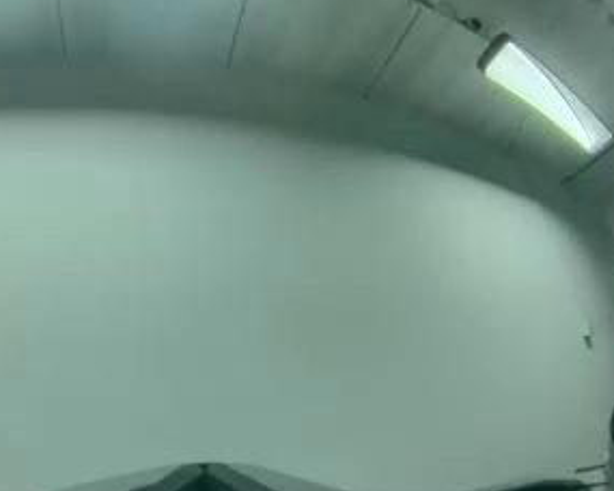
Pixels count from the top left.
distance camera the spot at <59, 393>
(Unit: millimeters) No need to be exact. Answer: 469mm
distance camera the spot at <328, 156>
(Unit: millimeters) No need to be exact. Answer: 1278mm
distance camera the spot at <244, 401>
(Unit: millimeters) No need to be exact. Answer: 665mm
